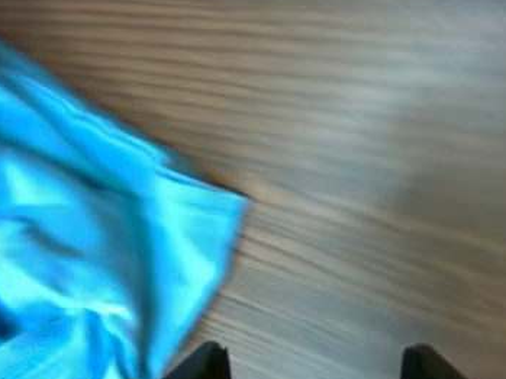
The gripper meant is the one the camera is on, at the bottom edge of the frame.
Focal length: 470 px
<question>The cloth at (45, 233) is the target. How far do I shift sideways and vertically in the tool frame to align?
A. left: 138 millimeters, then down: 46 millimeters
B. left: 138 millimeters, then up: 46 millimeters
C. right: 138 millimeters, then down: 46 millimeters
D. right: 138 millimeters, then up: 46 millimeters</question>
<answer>A</answer>
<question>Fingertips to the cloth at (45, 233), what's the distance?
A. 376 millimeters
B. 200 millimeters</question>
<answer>B</answer>
